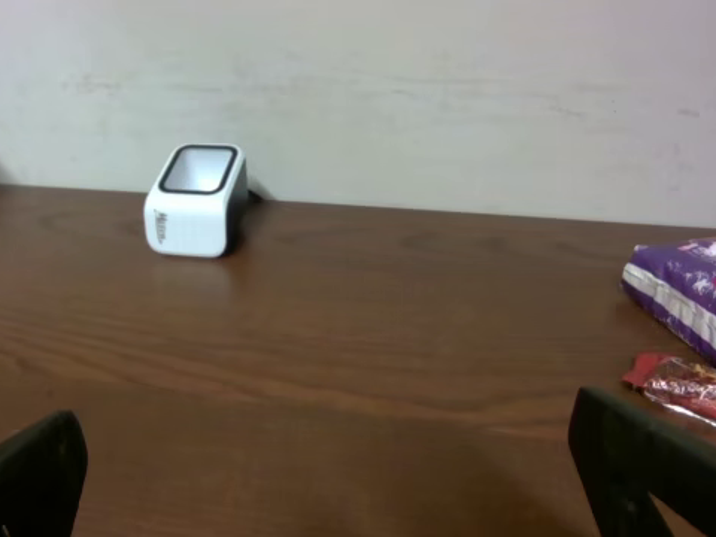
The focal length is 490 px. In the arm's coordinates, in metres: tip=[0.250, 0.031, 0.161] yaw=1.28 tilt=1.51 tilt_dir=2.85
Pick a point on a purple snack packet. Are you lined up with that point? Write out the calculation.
Purple snack packet: at (713, 284)
Going straight down, the gripper lands: below the image
Error right in the image ≈ 0.299 m
Error up in the image ≈ 0.244 m
Image right, in the arm's axes = (cos(yaw), sin(yaw)) = (cos(1.28), sin(1.28)) = (0.287, 0.958)
Image up, in the arm's axes = (-sin(yaw), cos(yaw)) = (-0.958, 0.287)
Move = error right × image right + error up × image up = 0.299 × (0.287, 0.958) + 0.244 × (-0.958, 0.287) = (-0.148, 0.356) m
New position = tip + move = (0.250, 0.031) + (-0.148, 0.356) = (0.102, 0.387) m
Length of the move = √((-0.148)² + 0.356²) = 0.386 m
Lined up (within 0.02 m)? 0.386 ≥ 0.02, so no
